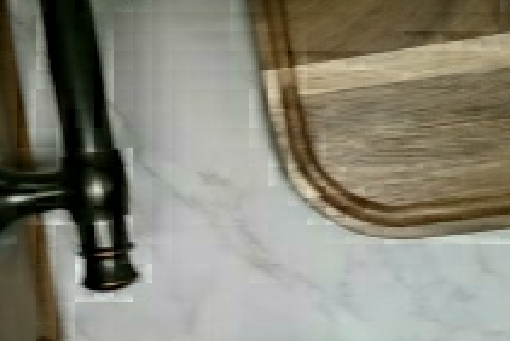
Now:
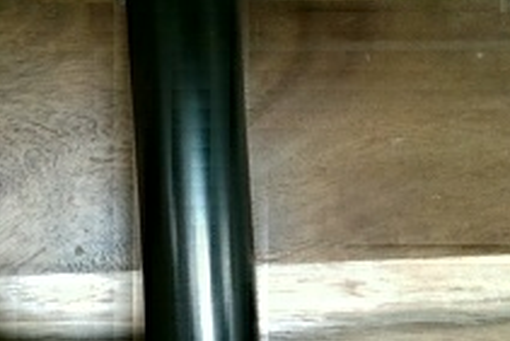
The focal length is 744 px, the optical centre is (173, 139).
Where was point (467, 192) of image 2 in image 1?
out of view
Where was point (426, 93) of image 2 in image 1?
out of view
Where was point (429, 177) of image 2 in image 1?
out of view
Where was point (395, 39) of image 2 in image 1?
out of view
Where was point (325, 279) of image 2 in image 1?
out of view
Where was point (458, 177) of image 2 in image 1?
out of view
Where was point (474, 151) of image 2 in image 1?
out of view
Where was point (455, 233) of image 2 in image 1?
out of view
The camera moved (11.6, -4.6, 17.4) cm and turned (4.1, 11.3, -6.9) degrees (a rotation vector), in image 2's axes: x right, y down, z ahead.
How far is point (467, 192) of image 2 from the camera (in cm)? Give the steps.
Match in image 1: out of view, so can't triangulate
Depth ≈ 21.1 cm
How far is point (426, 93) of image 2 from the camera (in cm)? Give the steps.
Match in image 1: out of view, so can't triangulate
Depth ≈ 20.9 cm
